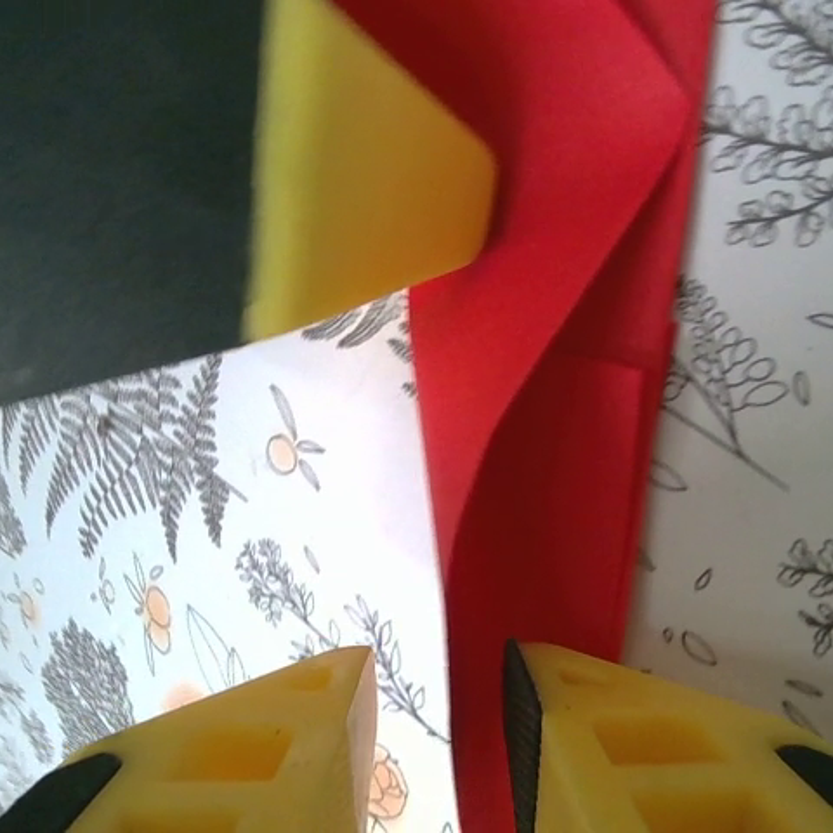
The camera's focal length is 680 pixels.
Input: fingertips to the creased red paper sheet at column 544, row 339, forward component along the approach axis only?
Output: 1.9 cm along the approach axis.
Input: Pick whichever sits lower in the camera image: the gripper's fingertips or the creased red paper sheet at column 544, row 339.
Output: In the camera image, the gripper's fingertips appear lower than the creased red paper sheet at column 544, row 339.
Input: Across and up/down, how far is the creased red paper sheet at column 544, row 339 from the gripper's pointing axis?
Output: Go 1.4 cm to the right and 4.2 cm up.
